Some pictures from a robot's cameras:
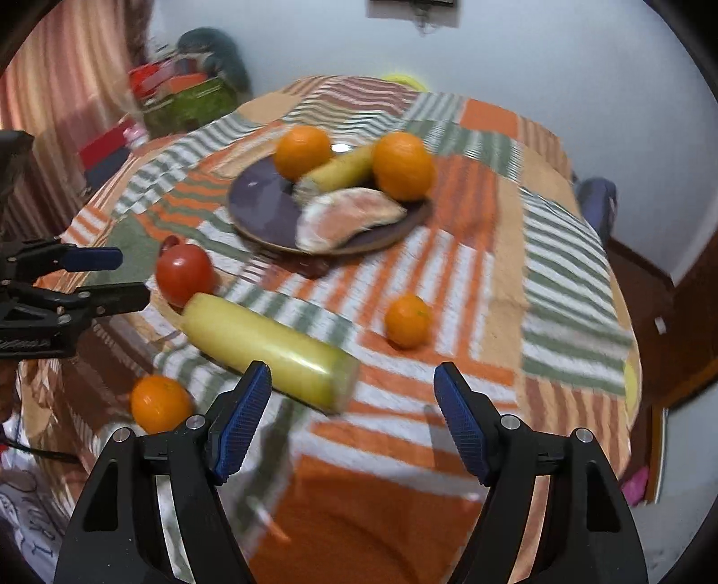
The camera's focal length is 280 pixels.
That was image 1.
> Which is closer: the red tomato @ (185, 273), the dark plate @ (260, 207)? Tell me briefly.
The red tomato, I think.
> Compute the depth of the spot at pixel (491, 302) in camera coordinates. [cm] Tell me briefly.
It's roughly 19.1 centimetres from the lens.
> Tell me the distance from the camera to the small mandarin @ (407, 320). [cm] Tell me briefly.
The small mandarin @ (407, 320) sits about 16.8 centimetres away.
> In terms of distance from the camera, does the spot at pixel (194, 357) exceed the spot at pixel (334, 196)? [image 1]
No
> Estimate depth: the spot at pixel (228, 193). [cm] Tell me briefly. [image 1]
Depth: 23.5 centimetres.
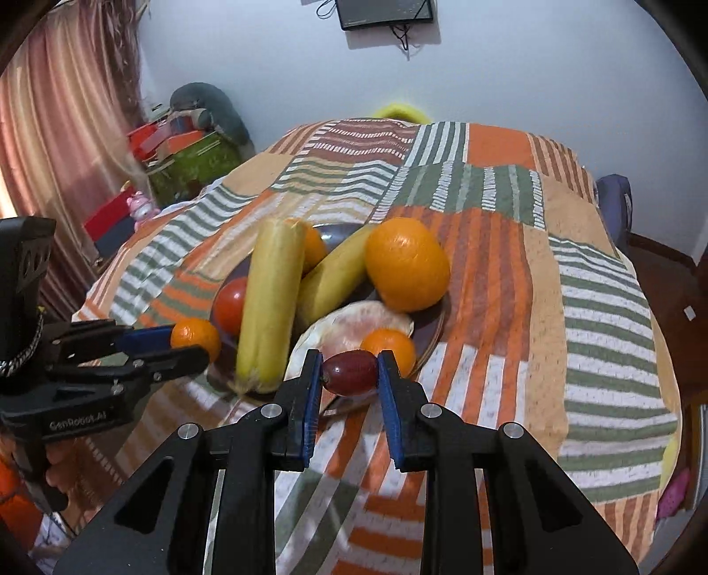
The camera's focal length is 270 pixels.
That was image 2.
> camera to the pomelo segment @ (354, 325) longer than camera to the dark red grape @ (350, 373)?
Yes
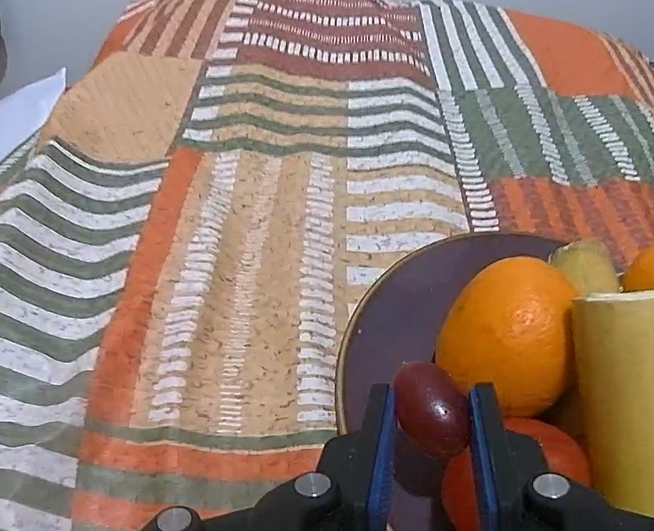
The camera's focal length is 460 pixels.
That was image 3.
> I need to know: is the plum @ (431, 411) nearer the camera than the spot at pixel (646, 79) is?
Yes
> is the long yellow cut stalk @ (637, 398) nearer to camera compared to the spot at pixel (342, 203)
Yes
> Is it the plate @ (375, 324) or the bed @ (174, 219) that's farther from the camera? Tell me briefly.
The bed is further away.
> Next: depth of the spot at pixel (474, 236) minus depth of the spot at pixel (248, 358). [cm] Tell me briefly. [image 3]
That's about 3.1 centimetres.
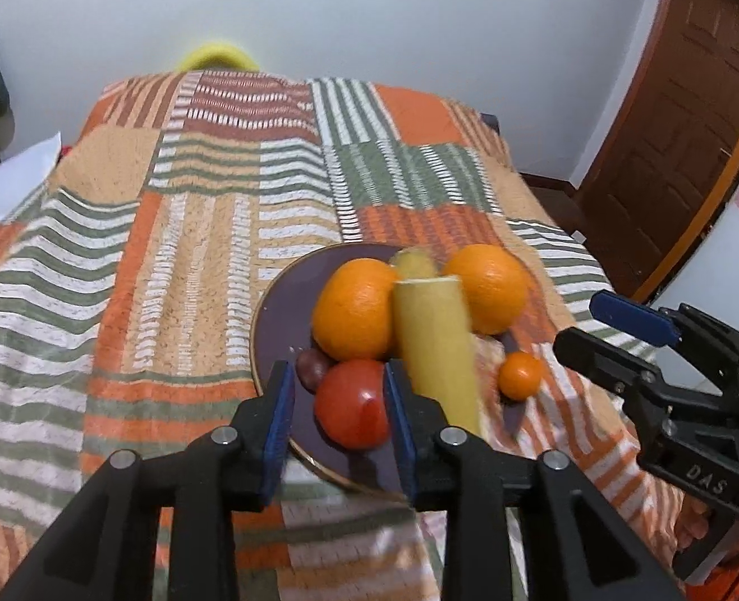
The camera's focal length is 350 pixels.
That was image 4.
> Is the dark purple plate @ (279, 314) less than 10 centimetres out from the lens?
No
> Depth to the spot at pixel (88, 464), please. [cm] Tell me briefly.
Maybe 12.7 centimetres.
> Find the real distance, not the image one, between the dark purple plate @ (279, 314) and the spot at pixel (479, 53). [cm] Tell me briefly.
They're about 146.8 centimetres apart.
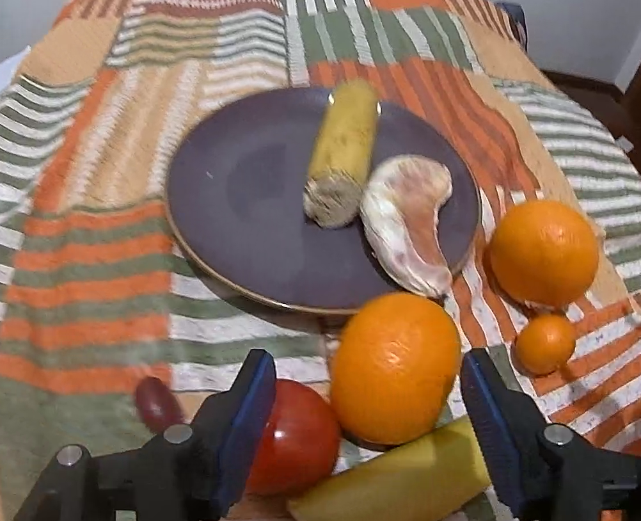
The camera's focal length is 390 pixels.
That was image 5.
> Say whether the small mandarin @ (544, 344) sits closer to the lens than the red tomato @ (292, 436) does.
No
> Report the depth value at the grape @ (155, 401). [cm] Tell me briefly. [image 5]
Depth: 15.2 centimetres.
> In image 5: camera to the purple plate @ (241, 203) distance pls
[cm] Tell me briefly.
Somewhere near 22.8 centimetres.
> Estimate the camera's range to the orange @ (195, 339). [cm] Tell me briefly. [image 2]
Roughly 15.4 centimetres.
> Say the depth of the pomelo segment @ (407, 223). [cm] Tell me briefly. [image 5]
Close to 19.8 centimetres.
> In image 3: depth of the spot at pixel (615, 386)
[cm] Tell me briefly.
10.7 centimetres from the camera.
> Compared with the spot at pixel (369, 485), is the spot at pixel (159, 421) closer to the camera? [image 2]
No
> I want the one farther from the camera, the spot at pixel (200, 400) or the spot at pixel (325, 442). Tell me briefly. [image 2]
The spot at pixel (200, 400).
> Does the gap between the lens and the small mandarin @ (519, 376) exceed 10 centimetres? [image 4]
Yes
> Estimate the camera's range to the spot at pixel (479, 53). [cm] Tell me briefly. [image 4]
Looks like 111.7 centimetres.
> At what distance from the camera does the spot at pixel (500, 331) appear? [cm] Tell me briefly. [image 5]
Close to 20.0 centimetres.
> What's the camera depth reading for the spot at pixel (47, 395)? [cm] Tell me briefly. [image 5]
Close to 15.7 centimetres.
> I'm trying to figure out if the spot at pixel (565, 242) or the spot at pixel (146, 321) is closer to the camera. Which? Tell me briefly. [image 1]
Pretty sure it's the spot at pixel (146, 321).
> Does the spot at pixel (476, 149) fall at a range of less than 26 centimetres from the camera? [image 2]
No
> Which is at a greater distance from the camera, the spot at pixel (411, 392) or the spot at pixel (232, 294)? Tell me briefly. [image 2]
The spot at pixel (232, 294) is more distant.
